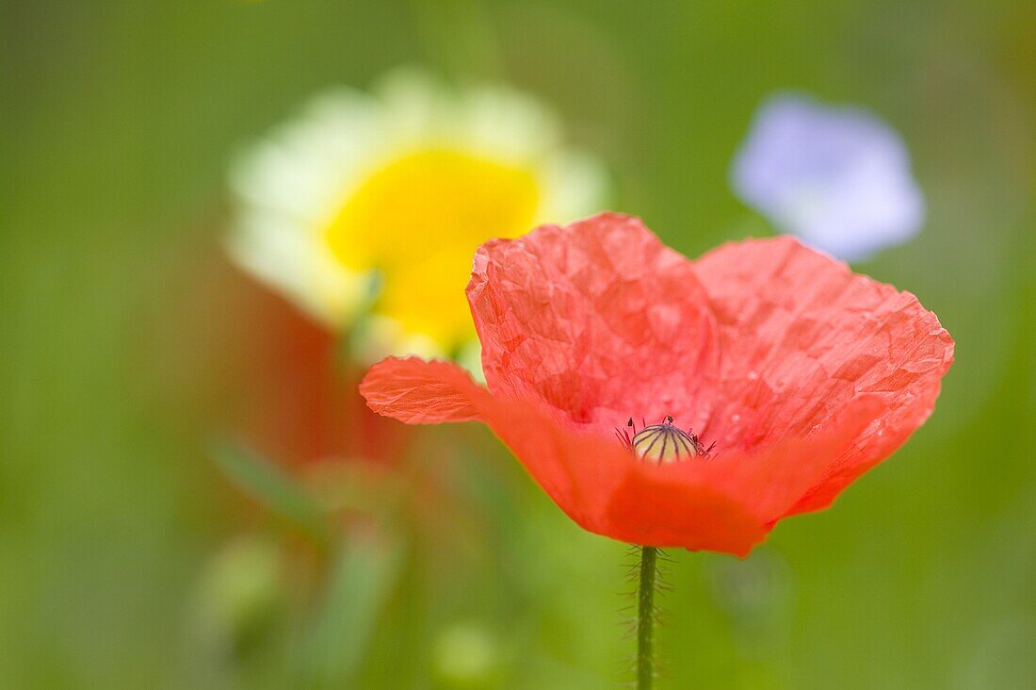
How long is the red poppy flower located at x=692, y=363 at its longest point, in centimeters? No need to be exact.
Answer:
roughly 5 cm
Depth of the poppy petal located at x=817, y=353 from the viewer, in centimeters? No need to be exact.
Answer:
roughly 18 cm
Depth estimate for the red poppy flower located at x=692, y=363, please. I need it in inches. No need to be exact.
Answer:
roughly 8 in
